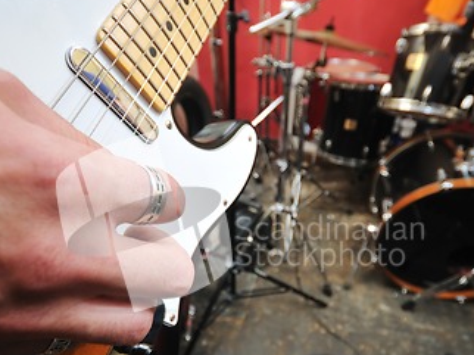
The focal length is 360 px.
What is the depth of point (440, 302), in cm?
122.3
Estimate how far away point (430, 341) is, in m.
1.07
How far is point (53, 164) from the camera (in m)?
0.26
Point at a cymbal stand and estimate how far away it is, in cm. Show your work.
Location: (287, 127)
Edge pixels: (293, 0), (323, 292)
Apparent size = √((323 − 293)² + (292 − 0)²) = 294 px
Actual size ≈ 94.8 cm
Distance from the camera = focal length × actual size ÷ apparent size = 360 × 94.8 ÷ 294 = 116.1 cm
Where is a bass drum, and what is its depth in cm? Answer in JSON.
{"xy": [449, 214], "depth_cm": 110.7}
